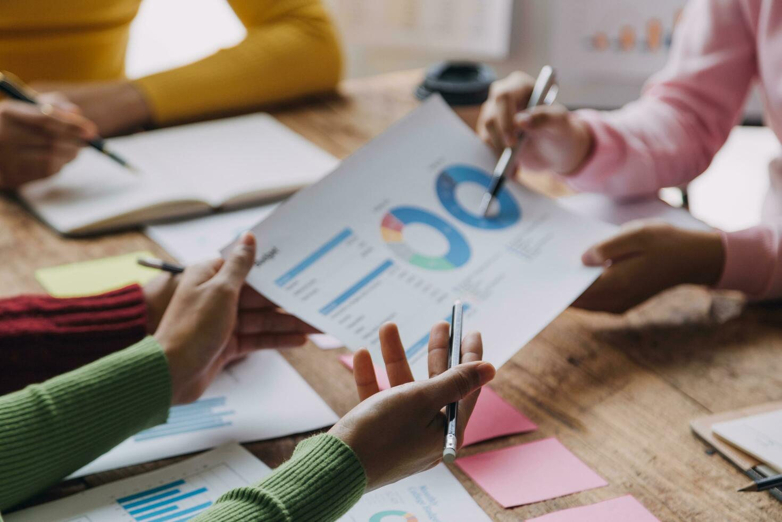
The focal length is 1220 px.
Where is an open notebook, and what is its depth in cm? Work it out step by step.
Position in the image: (179, 175)
Edge pixels: (26, 203), (332, 156)
Apparent size = √((332 − 26)² + (203 − 156)²) = 310 px
Actual size ≈ 31.9 cm
Distance = focal length × actual size ÷ apparent size = 1220 × 31.9 ÷ 310 = 125.5 cm
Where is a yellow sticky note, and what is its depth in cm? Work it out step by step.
Position in the image: (94, 275)
Edge pixels: (40, 283), (159, 270)
Apparent size = √((159 − 40)² + (283 − 270)²) = 120 px
Actual size ≈ 10.7 cm
Distance = focal length × actual size ÷ apparent size = 1220 × 10.7 ÷ 120 = 108.8 cm
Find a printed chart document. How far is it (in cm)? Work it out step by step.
Position in the image: (423, 244)
Edge pixels: (257, 238), (605, 238)
Apparent size = 605 − 257 = 348 px
Actual size ≈ 28.2 cm
Distance = focal length × actual size ÷ apparent size = 1220 × 28.2 ÷ 348 = 98.9 cm
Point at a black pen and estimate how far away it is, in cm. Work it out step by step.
Position in the image: (452, 363)
Edge pixels: (449, 462), (457, 300)
Apparent size = √((457 − 449)² + (462 − 300)²) = 162 px
Actual size ≈ 10.7 cm
Distance = focal length × actual size ÷ apparent size = 1220 × 10.7 ÷ 162 = 80.6 cm
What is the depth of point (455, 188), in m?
1.068
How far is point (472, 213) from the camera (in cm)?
105.0
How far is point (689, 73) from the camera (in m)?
1.256
